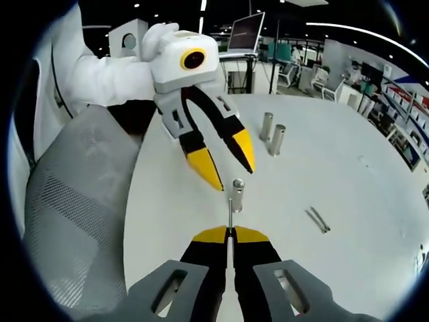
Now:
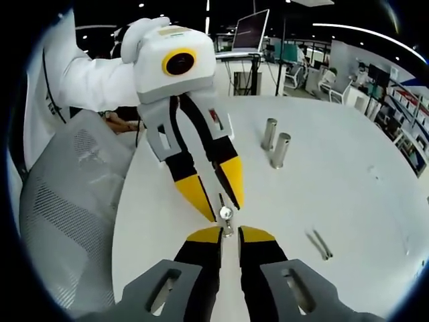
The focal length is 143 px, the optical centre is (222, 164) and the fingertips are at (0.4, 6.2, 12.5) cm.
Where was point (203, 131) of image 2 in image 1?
[213, 113]
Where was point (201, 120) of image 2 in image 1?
[211, 104]
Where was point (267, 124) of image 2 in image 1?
[264, 117]
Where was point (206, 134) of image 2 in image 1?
[217, 115]
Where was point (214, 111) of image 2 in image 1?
[221, 97]
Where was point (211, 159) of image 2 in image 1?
[221, 135]
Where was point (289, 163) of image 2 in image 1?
[286, 152]
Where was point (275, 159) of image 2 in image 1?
[272, 148]
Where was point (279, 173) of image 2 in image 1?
[277, 160]
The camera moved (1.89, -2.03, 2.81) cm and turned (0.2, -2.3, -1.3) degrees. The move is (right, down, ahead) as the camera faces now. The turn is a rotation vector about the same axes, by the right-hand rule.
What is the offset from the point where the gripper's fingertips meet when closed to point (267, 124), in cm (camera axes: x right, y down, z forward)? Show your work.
Same point in image 1: (264, 117)
Lens distortion: small
Without the rotation = (264, 117) rotated by (-0.2, 2.3, 1.3) degrees = (271, 118)
Parallax in y = 118 - 124 = -6 px, too small to triangulate
Depth by eye ≈ 24.4 cm
Right of the camera ≈ 8.2 cm
Down from the camera ≈ -7.3 cm
From the fingertips = (right, down, depth) - fingertips = (8.2, -7.3, 24.4) - (0.4, 6.2, 12.5) = (7.8, -13.5, 11.9) cm
Between the fingers? no
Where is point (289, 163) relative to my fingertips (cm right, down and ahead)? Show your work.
Same point in image 1: (286, 152)
Lens distortion: small
Without the rotation = (286, 152) rotated by (-0.2, 2.3, 1.3) degrees = (293, 154)
Parallax in y = 154 - 163 = -9 px, too small to triangulate
Depth by eye ≈ 25.1 cm
Right of the camera ≈ 12.8 cm
Down from the camera ≈ -0.2 cm
From the fingertips = (right, down, depth) - fingertips = (12.8, -0.2, 25.1) - (0.4, 6.2, 12.5) = (12.4, -6.4, 12.6) cm
Between the fingers? no
